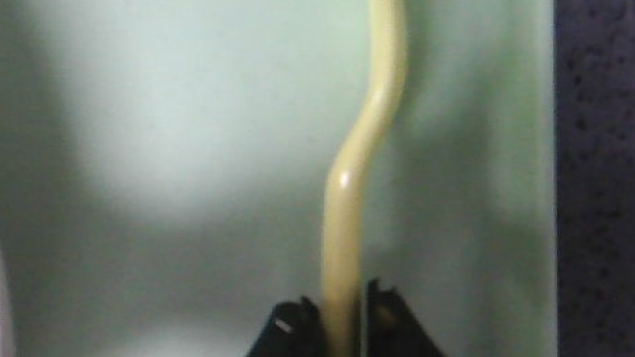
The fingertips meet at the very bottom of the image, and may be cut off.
In order to align with the light green tray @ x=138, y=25, should the arm translate left or right?
Answer: left
Give the along-axis distance from the fingertip plane to the light green tray. In cm, please. A rough figure will do. Just the number.
Answer: 3
Work out whether, in its camera frame, the gripper shifts up or down to point straight at the light green tray.
Answer: up
